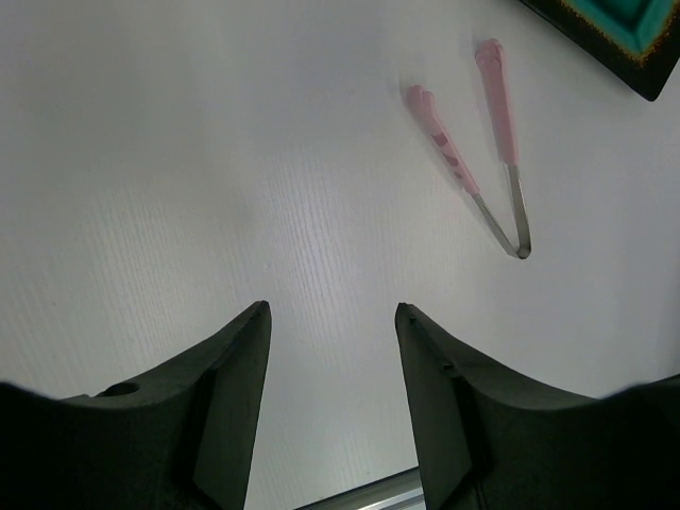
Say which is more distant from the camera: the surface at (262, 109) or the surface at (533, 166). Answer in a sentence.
Given the surface at (262, 109) and the surface at (533, 166), the farther one from the lens is the surface at (533, 166).
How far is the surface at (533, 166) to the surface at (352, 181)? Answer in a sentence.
As the crow flies, the surface at (533, 166) to the surface at (352, 181) is 167 mm.
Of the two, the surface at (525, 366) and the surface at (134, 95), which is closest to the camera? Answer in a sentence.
Looking at the surface at (525, 366) and the surface at (134, 95), the camera sits closer to the surface at (134, 95).
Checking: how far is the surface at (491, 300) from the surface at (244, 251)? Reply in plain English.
Straight-line distance, the surface at (491, 300) to the surface at (244, 251): 227 mm.
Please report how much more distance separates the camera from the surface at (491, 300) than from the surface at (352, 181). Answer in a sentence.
The surface at (491, 300) is farther from the camera than the surface at (352, 181) by 62 mm.
